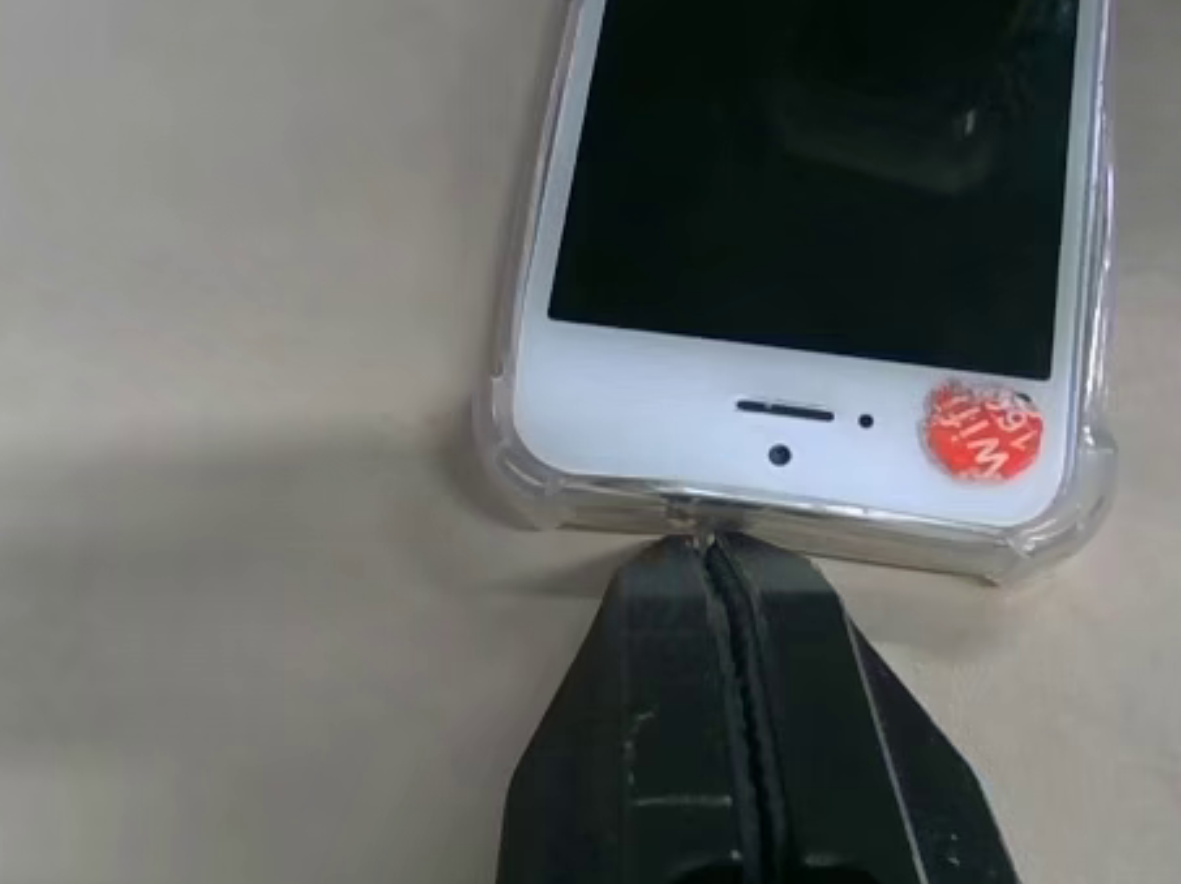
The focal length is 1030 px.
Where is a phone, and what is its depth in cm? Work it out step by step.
Pixel: (812, 282)
Opposite edges: (526, 241), (1110, 244)
Size in the image = sqrt((1110 - 526)^2 + (244 - 241)^2) = 584 px
Actual size: about 6.2 cm
Distance from the camera = focal length * actual size / size in the image = 1030 * 6.2 / 584 = 10.9 cm
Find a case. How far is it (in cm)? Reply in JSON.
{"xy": [551, 499], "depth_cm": 10.2}
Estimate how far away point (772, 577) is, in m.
0.09
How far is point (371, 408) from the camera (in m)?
0.11
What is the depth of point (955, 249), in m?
0.11
